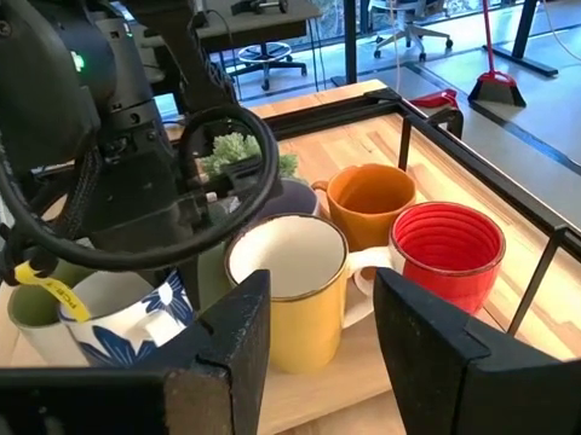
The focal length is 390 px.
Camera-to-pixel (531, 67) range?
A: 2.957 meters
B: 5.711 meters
A
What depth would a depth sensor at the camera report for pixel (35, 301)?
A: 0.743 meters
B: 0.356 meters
B
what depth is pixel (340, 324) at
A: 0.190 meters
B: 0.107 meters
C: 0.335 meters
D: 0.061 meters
C
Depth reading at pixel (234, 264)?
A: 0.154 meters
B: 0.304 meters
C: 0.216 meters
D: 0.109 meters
B
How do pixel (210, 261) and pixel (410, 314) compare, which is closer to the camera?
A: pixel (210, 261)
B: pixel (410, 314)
B
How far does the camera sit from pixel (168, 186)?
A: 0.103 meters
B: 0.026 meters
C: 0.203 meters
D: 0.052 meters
C
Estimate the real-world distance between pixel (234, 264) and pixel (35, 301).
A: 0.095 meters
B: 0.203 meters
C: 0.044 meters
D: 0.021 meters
B
